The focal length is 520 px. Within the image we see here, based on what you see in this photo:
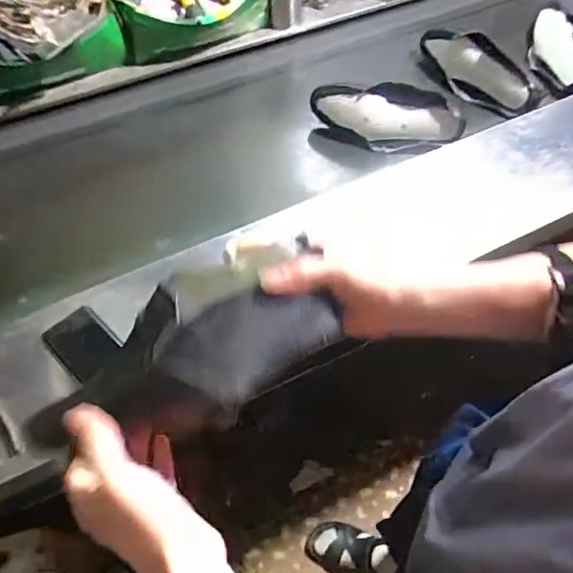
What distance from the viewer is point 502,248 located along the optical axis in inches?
32.36

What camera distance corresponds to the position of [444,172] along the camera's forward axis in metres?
0.911

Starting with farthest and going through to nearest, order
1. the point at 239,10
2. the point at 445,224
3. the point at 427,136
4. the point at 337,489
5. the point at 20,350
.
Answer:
1. the point at 337,489
2. the point at 239,10
3. the point at 427,136
4. the point at 445,224
5. the point at 20,350

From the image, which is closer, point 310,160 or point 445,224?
point 445,224

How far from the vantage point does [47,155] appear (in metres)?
0.955

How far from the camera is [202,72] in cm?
110.4

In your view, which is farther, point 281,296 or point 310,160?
point 310,160

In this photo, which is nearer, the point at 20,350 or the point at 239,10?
the point at 20,350

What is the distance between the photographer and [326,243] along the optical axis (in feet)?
2.881

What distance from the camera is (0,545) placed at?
1.104 metres

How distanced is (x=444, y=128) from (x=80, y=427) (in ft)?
2.649

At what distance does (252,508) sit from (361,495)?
294mm

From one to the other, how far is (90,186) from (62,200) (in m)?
0.056

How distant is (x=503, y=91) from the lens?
3.208ft

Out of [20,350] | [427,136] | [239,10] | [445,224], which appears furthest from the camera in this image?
[239,10]

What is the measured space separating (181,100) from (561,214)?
29.15 inches

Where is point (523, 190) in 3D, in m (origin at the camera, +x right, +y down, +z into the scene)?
(0.400, -0.163, 0.886)

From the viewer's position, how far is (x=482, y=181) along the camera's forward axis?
2.942 feet

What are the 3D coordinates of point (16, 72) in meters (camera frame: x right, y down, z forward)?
(-0.524, -0.416, 1.018)

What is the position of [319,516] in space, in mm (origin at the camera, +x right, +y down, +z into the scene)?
(86, 602, 1375)

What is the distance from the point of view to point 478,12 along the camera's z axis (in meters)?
1.155

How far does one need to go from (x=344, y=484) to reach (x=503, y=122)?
1.003 meters

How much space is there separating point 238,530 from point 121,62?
3.824ft
